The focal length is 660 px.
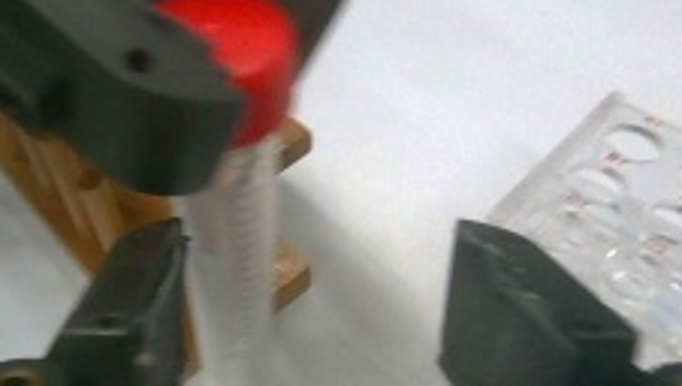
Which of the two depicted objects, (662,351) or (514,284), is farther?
(662,351)

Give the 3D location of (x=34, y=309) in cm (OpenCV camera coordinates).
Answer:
(-12.5, 4.7, 25.3)

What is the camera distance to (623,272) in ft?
0.64

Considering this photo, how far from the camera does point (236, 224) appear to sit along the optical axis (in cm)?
10.4

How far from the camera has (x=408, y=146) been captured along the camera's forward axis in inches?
12.70

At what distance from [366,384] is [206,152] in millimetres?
186

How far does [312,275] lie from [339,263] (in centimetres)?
1.3

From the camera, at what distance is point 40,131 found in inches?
2.98

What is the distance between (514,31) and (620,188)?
19.3 centimetres

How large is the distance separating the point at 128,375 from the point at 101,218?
0.16m

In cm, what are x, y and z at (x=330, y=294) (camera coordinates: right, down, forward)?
(-0.5, 4.1, 26.6)

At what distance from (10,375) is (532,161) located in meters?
0.28

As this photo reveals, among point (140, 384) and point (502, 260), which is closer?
point (140, 384)

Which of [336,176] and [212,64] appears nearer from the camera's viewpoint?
[212,64]

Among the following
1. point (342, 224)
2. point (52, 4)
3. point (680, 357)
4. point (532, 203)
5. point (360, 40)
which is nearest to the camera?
point (52, 4)

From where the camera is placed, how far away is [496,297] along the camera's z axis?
88 millimetres

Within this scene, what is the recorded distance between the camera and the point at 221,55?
0.08 metres

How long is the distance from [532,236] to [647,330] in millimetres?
38

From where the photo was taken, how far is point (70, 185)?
0.23 meters

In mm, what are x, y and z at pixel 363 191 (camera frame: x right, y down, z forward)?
(9, 0, 303)

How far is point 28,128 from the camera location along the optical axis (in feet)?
0.25

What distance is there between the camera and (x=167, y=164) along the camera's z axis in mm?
72

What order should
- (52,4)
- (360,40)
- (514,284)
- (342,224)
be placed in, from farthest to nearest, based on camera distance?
(360,40) > (342,224) > (514,284) > (52,4)
